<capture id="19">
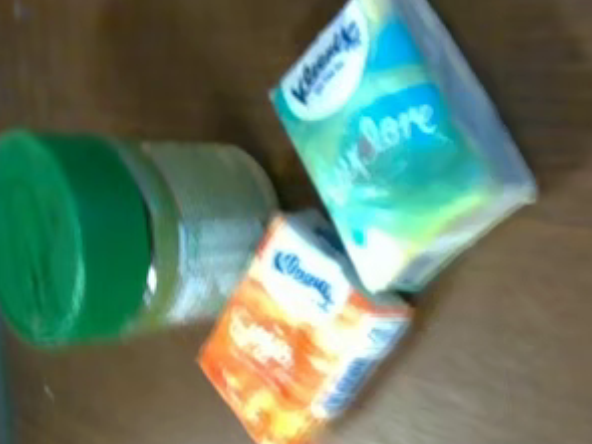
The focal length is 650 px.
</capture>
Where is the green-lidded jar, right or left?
Left.
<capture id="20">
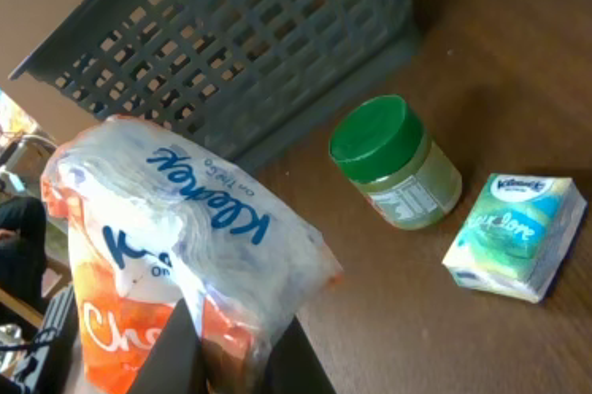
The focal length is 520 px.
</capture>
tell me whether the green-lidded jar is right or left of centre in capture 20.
Right.
